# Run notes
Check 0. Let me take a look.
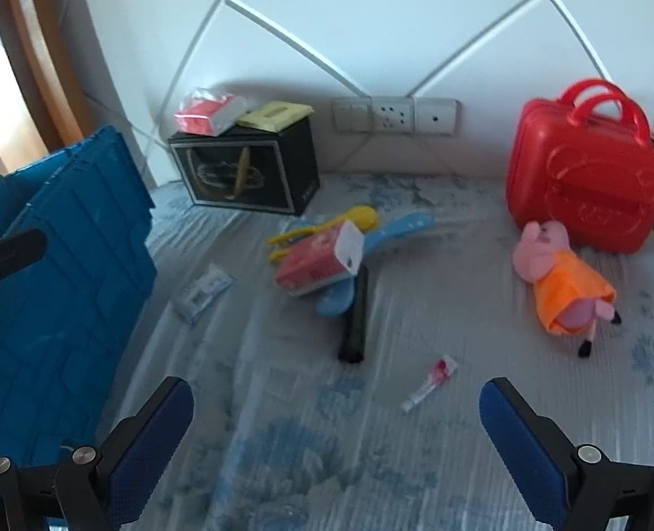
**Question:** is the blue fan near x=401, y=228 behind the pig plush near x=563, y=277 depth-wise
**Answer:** yes

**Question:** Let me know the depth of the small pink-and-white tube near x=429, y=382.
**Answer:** Close to 16.5 inches.

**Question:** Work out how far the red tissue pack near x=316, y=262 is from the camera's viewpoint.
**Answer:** The depth is 19.1 inches.

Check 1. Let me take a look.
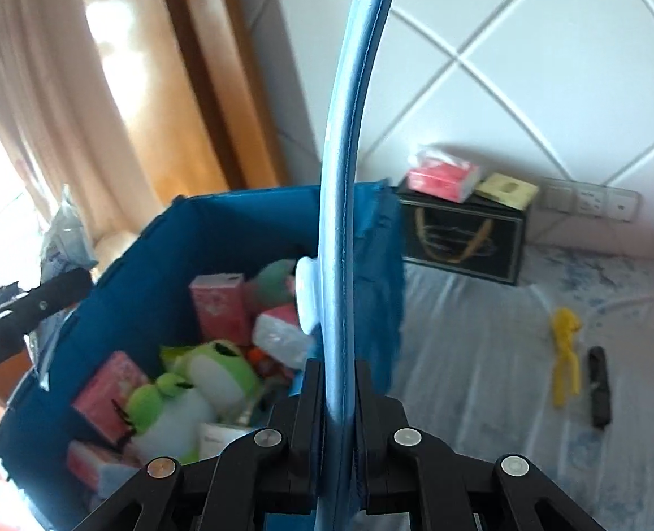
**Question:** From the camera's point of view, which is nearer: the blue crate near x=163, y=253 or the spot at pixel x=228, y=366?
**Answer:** It looks like the spot at pixel x=228, y=366 is nearer.

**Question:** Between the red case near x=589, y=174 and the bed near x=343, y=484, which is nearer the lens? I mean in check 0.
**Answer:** Pretty sure it's the bed.

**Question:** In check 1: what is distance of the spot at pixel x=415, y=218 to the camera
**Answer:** Close to 27.6 inches.

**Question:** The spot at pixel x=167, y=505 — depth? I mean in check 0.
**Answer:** It's about 13.3 inches away.

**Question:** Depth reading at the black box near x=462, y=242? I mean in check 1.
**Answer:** Close to 26.3 inches.

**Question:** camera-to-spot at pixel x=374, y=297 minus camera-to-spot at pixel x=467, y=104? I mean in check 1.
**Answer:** Approximately -10.8 inches.

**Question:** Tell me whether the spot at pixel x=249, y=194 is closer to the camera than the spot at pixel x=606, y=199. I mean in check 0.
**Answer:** no

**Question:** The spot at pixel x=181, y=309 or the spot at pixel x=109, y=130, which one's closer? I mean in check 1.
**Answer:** The spot at pixel x=181, y=309, by the look of it.

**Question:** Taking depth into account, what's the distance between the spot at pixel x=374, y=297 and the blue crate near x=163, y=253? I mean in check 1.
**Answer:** Roughly 15.8 inches.

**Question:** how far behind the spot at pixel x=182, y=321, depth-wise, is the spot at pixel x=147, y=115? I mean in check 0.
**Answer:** The spot at pixel x=147, y=115 sits 8.0 inches further back.

